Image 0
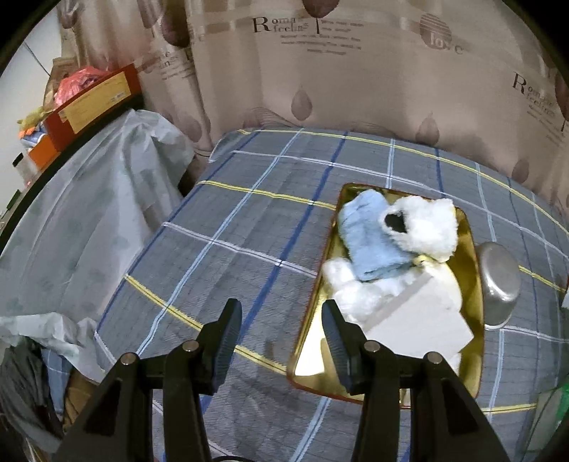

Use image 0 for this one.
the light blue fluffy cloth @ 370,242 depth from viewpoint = 0.21 metres
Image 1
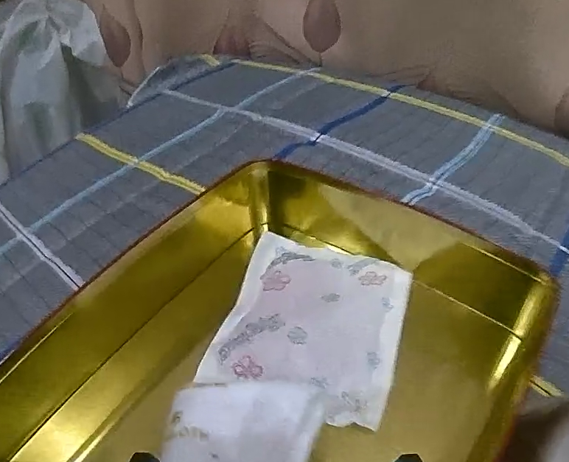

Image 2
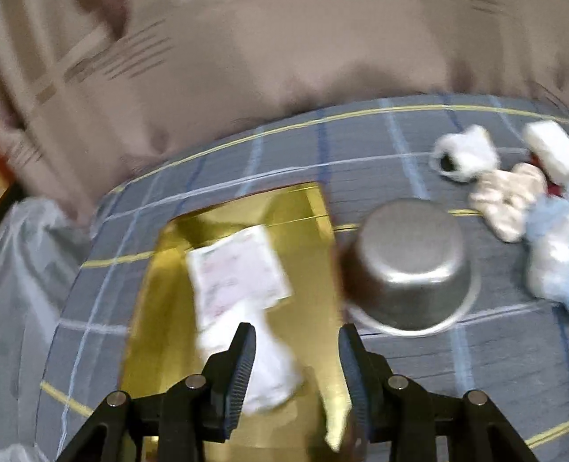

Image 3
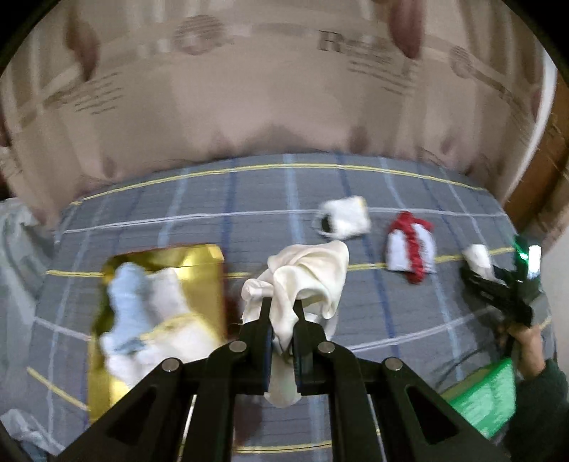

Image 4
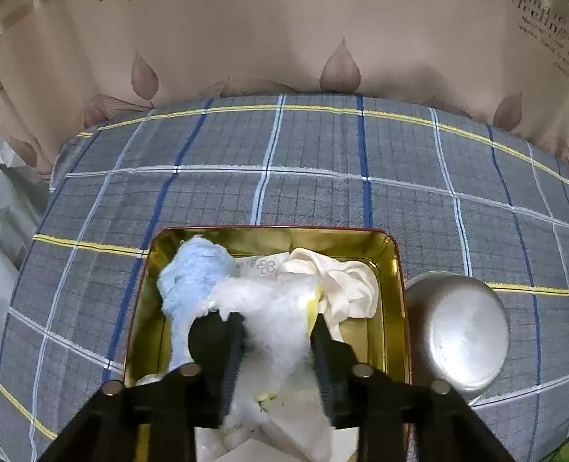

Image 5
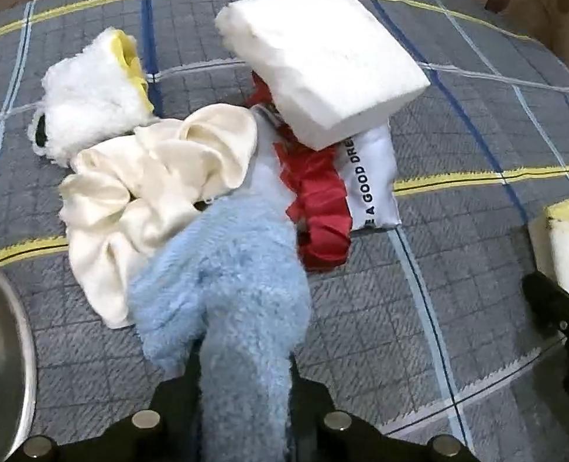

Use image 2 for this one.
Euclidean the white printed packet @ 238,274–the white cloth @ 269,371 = 0.11 metres
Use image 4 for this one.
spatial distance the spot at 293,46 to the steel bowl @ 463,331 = 0.34 metres
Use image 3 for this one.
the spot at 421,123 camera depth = 0.36 metres
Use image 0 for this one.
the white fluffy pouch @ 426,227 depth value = 0.16 metres
